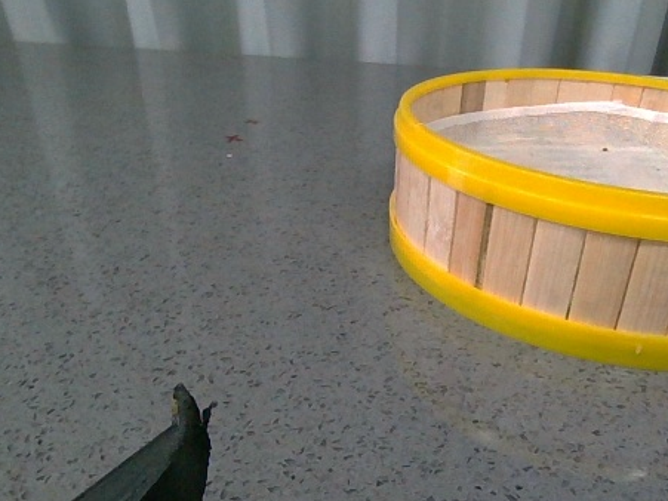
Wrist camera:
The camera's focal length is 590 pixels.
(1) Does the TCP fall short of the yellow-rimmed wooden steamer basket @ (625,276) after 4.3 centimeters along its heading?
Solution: yep
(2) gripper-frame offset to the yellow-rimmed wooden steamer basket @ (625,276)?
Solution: right by 0.071 meters; down by 0.022 meters; forward by 0.105 meters
